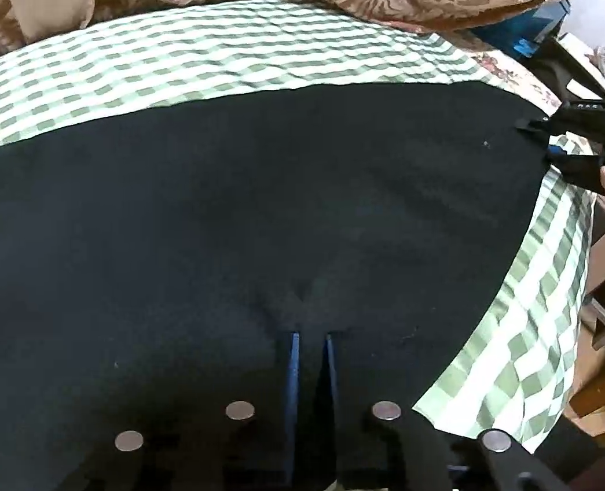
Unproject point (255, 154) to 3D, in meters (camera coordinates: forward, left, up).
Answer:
(0.216, 0.029, 0.057)

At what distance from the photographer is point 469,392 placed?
14.8cm

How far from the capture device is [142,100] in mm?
246

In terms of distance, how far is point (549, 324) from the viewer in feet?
0.631

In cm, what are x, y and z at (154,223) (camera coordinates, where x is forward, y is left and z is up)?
(16.7, 7.4, 1.1)

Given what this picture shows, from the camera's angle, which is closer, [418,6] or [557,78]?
[418,6]

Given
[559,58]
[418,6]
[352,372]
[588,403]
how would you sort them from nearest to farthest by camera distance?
[352,372]
[418,6]
[559,58]
[588,403]

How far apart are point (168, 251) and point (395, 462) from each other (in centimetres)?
13.5

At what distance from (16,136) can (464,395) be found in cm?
32.8

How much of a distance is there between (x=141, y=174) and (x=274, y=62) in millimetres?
226

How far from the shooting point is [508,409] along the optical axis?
14.7 centimetres

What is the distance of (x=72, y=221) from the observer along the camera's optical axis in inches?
6.12

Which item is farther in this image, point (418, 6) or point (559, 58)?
point (559, 58)

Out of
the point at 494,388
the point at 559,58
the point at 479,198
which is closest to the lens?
the point at 494,388

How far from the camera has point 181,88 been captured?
267 millimetres

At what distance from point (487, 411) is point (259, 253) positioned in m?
0.138

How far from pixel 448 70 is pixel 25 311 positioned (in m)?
0.587

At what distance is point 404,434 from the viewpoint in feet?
0.220

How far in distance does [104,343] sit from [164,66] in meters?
0.266

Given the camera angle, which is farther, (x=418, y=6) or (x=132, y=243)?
(x=418, y=6)

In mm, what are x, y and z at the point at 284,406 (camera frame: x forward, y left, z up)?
(80, 5, -39)

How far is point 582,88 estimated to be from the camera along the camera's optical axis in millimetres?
586

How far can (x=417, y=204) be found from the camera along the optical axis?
8.58 inches
